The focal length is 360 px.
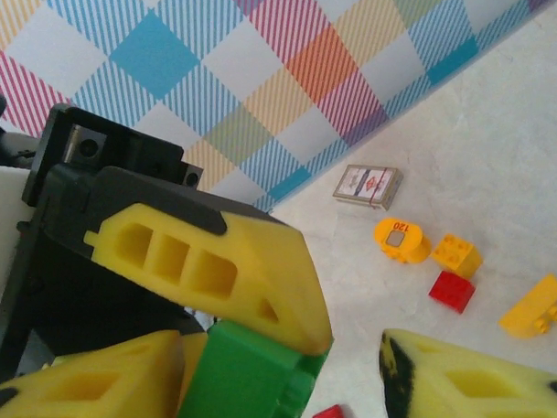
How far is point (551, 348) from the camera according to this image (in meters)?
0.311

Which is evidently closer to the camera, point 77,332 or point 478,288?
point 77,332

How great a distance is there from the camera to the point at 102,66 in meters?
0.482

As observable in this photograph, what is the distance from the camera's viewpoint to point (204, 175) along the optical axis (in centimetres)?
63.9

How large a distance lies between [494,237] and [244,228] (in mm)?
386

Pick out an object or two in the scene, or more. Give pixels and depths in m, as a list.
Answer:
- green lego (252, 376): 0.076 m

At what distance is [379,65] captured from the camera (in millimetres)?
577

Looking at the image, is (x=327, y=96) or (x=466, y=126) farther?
(x=327, y=96)

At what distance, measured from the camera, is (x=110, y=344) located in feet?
0.378

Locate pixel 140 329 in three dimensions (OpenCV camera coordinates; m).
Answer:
(-0.051, 0.044, 0.130)

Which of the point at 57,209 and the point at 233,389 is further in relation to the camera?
the point at 57,209

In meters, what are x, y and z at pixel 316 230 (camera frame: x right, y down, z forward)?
(0.059, 0.034, 0.551)

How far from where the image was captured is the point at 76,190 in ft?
0.324

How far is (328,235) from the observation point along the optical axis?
1.747ft

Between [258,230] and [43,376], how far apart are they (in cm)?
5.3

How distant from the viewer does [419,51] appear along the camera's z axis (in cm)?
57.7

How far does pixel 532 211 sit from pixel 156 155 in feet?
1.300

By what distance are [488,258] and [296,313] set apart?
1.215ft
